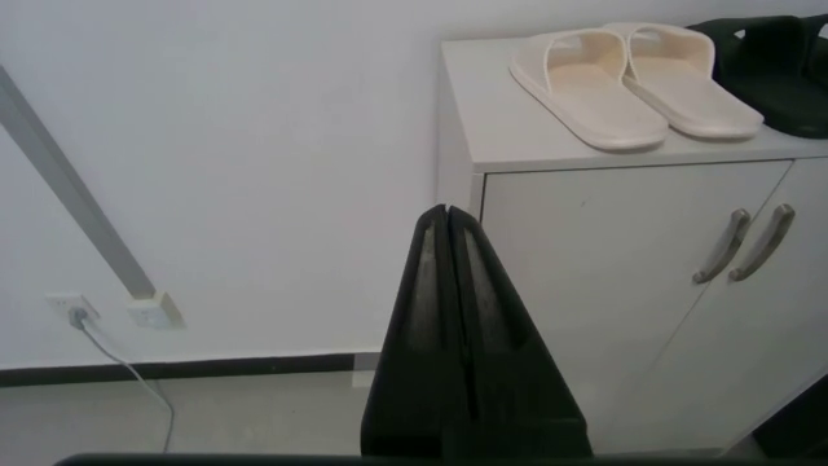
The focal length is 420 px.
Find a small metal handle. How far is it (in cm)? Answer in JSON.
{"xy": [783, 212], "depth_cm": 37.5}
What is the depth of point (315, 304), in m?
0.89
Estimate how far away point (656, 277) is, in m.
0.43
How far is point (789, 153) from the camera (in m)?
0.34
